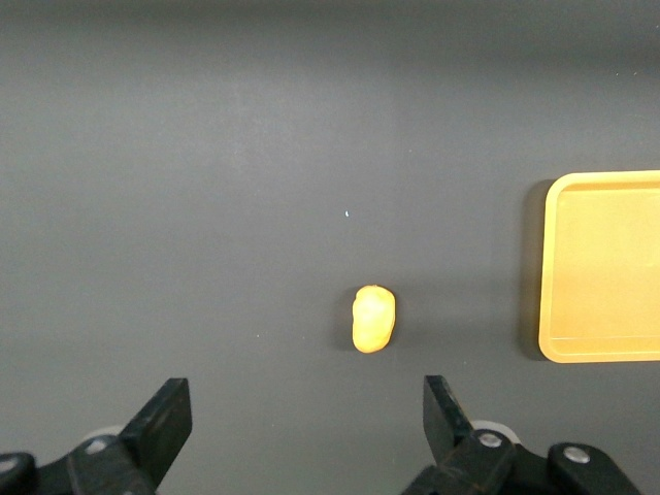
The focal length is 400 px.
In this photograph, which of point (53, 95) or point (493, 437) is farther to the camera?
point (53, 95)

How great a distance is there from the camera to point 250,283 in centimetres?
57.4

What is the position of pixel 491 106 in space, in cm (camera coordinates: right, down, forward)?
(21.3, -19.6, 53.5)

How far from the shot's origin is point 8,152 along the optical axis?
0.551 m

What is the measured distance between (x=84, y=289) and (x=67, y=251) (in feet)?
0.195

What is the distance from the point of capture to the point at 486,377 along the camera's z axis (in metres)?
0.591

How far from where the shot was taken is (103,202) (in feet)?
1.837

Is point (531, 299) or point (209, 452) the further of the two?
point (209, 452)

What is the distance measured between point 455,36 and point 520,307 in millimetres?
384

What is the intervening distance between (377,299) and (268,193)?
0.686 feet

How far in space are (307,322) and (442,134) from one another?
324 mm

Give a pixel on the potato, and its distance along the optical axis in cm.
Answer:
[371, 319], 52.8 cm

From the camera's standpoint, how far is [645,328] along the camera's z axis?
0.569 metres

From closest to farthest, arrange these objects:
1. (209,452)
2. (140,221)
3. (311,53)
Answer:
(311,53) < (140,221) < (209,452)

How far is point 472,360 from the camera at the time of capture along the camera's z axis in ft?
1.929

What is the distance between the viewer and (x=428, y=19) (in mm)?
520

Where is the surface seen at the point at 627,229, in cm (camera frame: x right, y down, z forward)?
(40.9, -3.1, 55.0)

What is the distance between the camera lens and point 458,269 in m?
0.568
